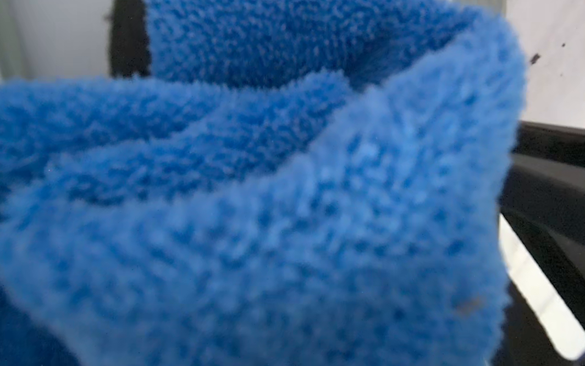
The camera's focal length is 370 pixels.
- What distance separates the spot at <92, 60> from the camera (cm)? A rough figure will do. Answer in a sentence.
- The spot at <92, 60> is at a depth of 9 centimetres.
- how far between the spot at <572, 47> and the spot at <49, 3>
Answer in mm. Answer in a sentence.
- The real-world distance between the spot at <572, 47> and the spot at <49, 3> is approximately 167 millimetres.
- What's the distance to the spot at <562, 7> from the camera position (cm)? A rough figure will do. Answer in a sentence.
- From the lens, the spot at <562, 7> is about 13 centimetres away.
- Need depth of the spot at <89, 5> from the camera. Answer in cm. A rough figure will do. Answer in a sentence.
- The camera sees the spot at <89, 5> at a depth of 8 centimetres.
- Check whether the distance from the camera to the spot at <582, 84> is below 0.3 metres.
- yep
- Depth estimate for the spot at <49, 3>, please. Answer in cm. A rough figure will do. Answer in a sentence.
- Looking through the camera, the spot at <49, 3> is about 8 centimetres away.
